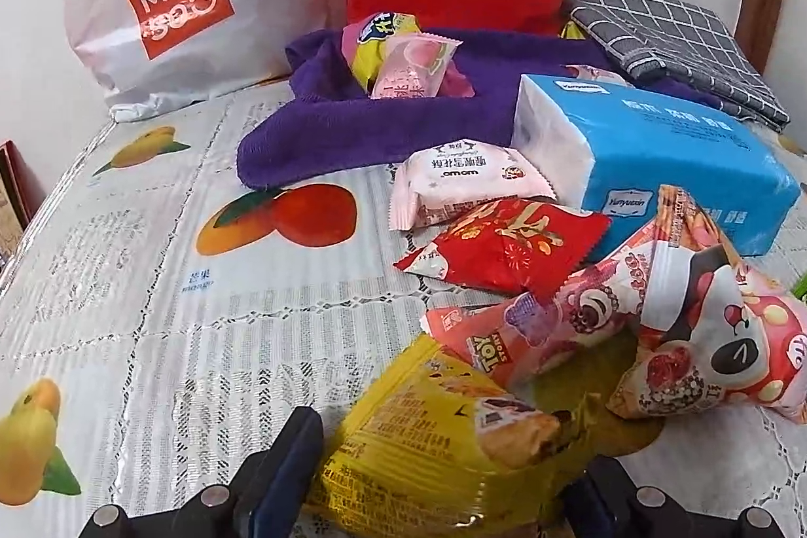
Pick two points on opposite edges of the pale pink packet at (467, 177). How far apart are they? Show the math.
True size ≈ 6.6 cm
Endpoints: (392, 194), (532, 163)
Size in pixels = √((532 - 392)² + (194 - 163)²) = 143 px
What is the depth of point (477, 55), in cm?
32.8
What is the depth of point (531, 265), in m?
0.123
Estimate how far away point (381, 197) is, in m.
0.192
